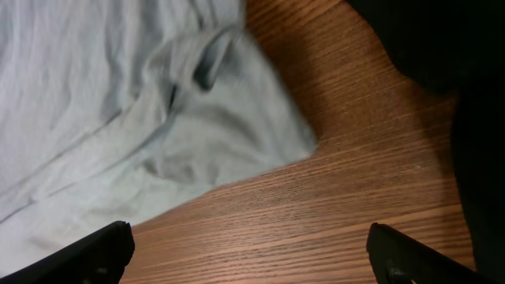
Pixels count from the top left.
1. Which way does the black garment @ (440, 35) travel if it's shoved outward, away from the photo's middle, right or left? Answer in JSON.
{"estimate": "right"}
2. If the black garment @ (440, 35) were pushed a little toward the left edge of the frame, would it get farther from the centre? Answer in JSON.
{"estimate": "no"}
